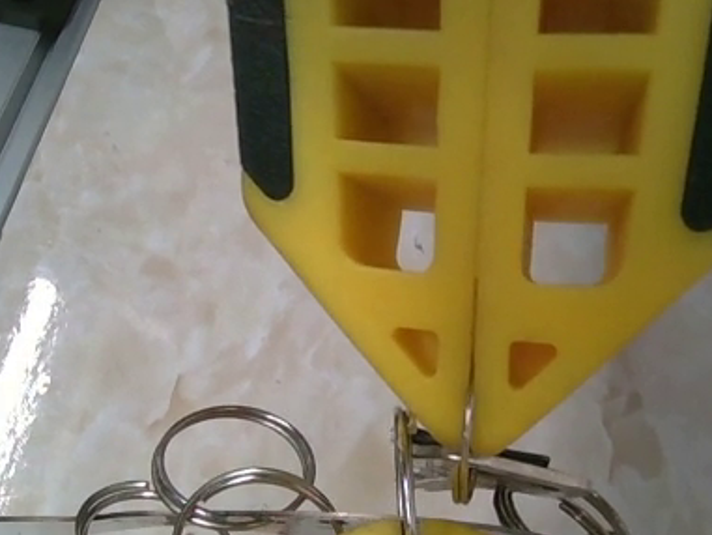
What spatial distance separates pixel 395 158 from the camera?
0.239ft

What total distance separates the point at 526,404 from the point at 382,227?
0.085 ft

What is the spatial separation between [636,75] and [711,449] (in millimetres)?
298

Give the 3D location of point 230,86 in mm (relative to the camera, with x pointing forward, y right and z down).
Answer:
(372, -61, -89)

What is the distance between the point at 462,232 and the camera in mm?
74

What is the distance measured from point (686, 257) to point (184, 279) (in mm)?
269

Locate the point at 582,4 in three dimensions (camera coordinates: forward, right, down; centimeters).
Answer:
(7.3, 2.3, -2.6)

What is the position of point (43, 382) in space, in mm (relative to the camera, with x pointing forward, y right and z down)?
(286, -118, 44)

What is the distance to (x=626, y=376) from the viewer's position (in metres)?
0.325

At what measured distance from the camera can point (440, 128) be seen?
0.232 feet

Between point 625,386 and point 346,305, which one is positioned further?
point 625,386

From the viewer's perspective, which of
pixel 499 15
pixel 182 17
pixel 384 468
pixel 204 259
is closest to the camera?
pixel 499 15

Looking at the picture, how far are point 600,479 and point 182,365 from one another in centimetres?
17.8

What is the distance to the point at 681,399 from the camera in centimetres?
32.3

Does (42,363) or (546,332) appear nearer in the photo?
(546,332)

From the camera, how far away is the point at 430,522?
0.288 feet

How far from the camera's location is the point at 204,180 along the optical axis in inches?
13.47

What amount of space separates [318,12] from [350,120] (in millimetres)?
11

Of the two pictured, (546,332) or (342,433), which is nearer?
(546,332)

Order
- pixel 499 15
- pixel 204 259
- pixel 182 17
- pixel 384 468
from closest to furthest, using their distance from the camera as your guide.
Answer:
1. pixel 499 15
2. pixel 384 468
3. pixel 204 259
4. pixel 182 17

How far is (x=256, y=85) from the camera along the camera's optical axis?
0.074 m

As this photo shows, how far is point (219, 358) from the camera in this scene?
30.1cm

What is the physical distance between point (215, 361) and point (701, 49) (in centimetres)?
25.9
